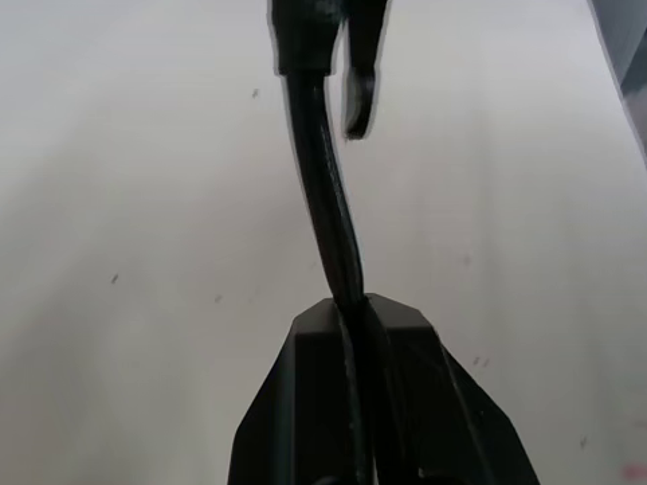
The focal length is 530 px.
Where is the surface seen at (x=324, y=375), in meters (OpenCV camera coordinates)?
(0.000, 0.017, 0.068)

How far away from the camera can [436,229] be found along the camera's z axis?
26.9cm

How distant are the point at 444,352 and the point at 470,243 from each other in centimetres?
19.9

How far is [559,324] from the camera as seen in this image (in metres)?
0.229

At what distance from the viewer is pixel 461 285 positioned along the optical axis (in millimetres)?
244

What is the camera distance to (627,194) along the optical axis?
29.5 cm

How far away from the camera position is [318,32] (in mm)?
90

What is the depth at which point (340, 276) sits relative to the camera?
8.9cm

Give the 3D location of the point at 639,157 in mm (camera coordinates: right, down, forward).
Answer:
(188, -50, 321)

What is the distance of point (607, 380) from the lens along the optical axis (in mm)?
210

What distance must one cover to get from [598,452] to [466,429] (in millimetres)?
158

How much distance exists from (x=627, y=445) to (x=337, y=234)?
16.6 centimetres

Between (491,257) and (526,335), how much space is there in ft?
0.148

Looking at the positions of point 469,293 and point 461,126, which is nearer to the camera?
point 469,293

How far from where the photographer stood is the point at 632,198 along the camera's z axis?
292mm

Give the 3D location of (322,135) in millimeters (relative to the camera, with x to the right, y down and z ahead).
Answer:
(0, -18, 91)

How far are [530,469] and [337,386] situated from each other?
0.025m

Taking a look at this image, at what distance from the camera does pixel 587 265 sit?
0.254 m

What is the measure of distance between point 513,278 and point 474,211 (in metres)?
0.048
